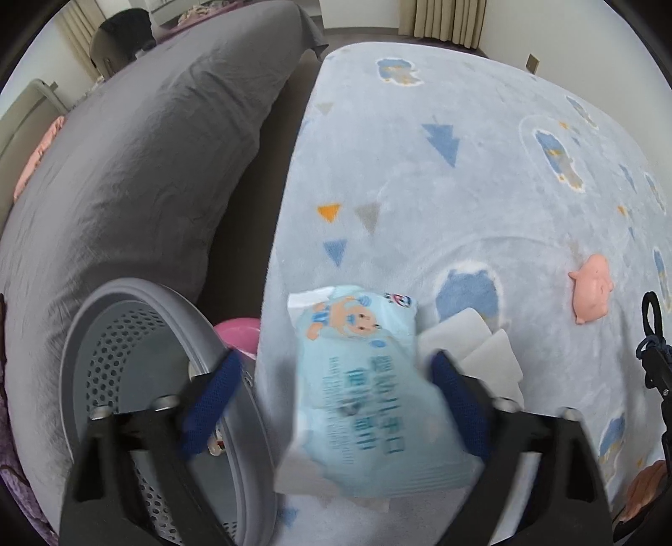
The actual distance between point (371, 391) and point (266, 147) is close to 0.897 m.
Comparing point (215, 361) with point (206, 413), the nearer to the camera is point (206, 413).
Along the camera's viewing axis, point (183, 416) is 0.063 m out.
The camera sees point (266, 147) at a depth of 0.781 m.
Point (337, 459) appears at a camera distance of 0.072 m.
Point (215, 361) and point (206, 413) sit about 0.058 m from each other.
